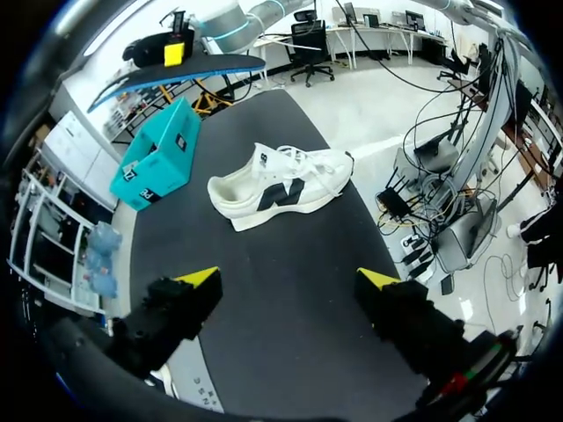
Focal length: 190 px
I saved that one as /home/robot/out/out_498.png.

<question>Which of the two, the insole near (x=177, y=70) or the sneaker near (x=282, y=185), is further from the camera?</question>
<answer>The more distant is the sneaker.</answer>
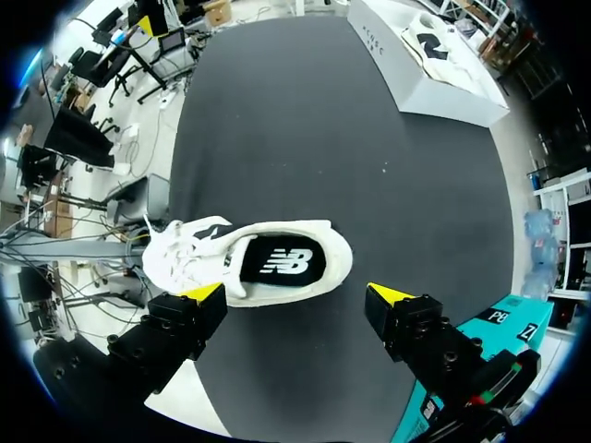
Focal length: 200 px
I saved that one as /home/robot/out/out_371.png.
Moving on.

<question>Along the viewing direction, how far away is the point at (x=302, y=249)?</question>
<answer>8.6 in from the camera.</answer>
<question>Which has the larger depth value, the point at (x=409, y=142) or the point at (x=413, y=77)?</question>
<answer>The point at (x=409, y=142) is further.</answer>
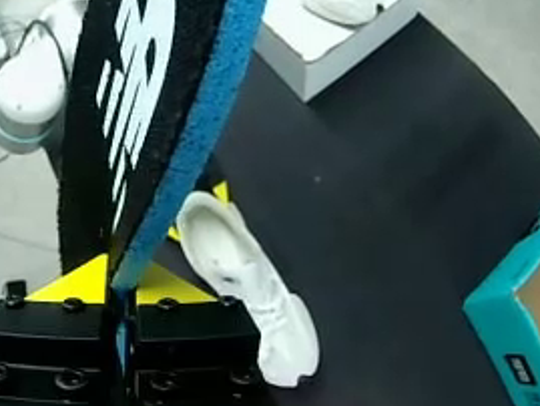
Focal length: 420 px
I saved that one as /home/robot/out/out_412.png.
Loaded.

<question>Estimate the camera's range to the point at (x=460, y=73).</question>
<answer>26.4 in.</answer>
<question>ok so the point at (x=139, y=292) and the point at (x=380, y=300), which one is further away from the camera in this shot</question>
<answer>The point at (x=380, y=300) lies farther out.</answer>
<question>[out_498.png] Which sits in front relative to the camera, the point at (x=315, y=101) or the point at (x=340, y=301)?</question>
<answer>Should be the point at (x=340, y=301).</answer>
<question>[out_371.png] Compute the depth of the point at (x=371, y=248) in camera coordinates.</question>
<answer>About 10.0 in.</answer>
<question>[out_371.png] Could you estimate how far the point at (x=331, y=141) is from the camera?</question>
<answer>Close to 10.8 in.</answer>
